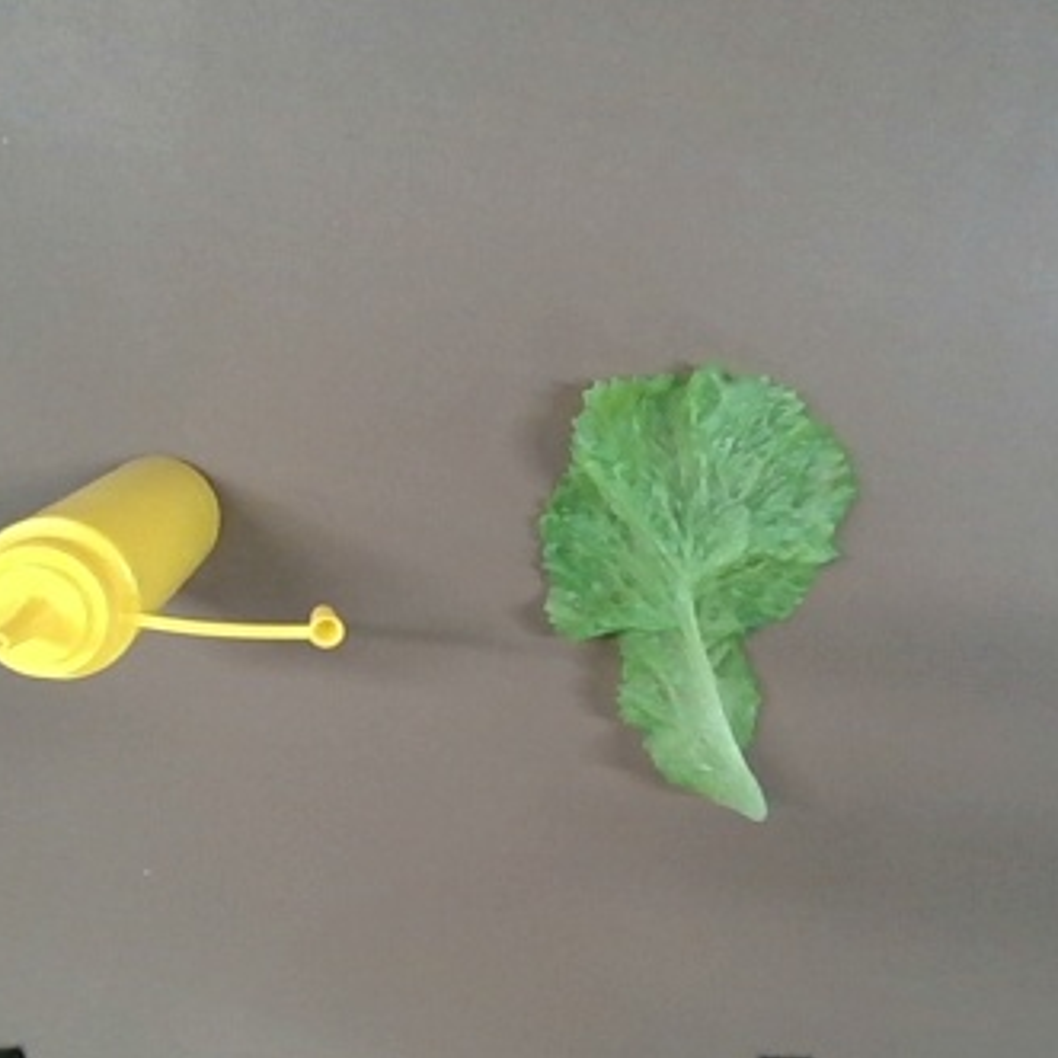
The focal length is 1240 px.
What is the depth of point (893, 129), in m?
0.443
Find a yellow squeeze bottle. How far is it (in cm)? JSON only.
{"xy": [75, 580], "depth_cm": 33.9}
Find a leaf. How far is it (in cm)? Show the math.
Position in the image: (701, 503)
Edge pixels: (636, 728), (735, 374)
Apparent size = sqrt((735 - 636)**2 + (728 - 374)**2) = 368 px
Real size ~ 14.0 cm
Distance = focal length * real size / apparent size = 1240 * 14.0 / 368 = 47.2 cm
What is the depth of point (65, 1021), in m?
0.549
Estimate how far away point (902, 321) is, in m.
0.461
